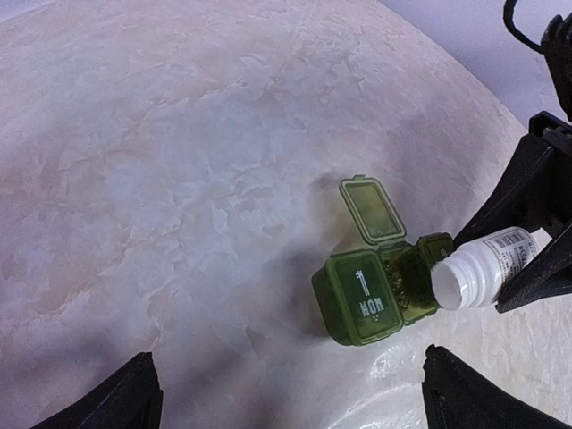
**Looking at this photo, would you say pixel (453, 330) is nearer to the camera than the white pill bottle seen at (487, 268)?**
No

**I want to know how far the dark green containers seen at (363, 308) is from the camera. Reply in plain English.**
I'd say 0.125 metres.

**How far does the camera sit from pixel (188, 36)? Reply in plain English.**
About 0.222 metres from the camera.

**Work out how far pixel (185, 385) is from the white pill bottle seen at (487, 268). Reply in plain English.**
Around 0.137 metres.

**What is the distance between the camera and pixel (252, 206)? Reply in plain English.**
It's about 0.162 metres away.

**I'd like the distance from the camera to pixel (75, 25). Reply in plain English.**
0.191 metres, roughly.

